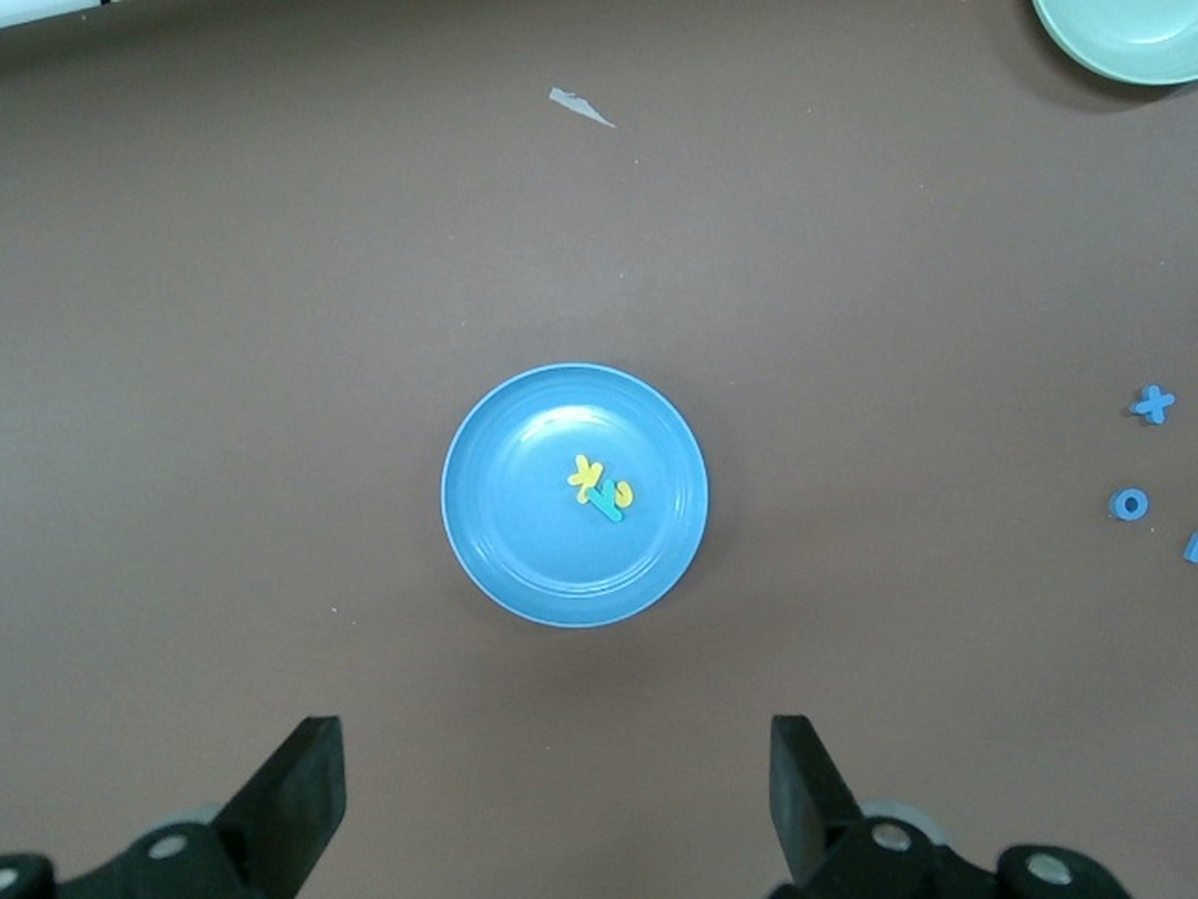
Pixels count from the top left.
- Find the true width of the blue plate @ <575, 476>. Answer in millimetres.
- 196 millimetres
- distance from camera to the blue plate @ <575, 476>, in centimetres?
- 55.4 centimetres
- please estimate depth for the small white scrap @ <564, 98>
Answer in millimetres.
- 541 millimetres
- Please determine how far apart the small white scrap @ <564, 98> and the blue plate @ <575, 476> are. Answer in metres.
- 0.284 metres
